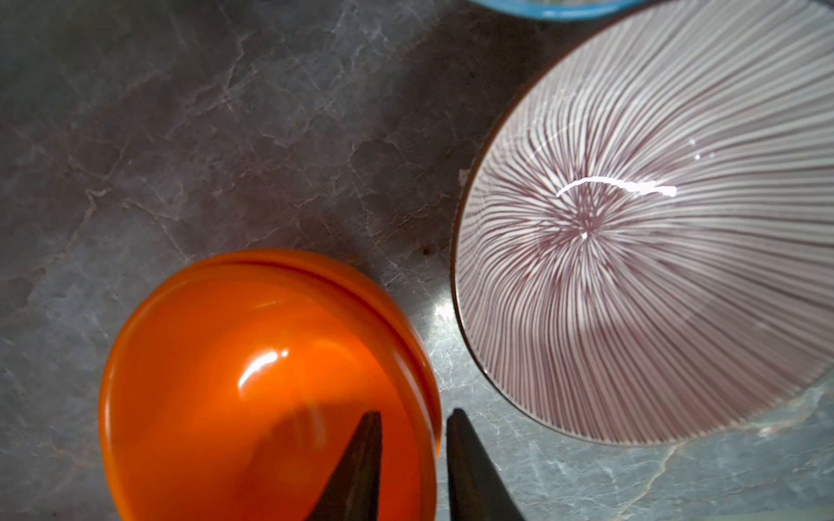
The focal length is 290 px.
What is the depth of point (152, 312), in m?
0.087
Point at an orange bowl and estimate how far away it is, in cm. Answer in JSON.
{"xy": [186, 400], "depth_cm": 11.1}
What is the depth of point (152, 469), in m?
0.102
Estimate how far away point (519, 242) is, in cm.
11.7
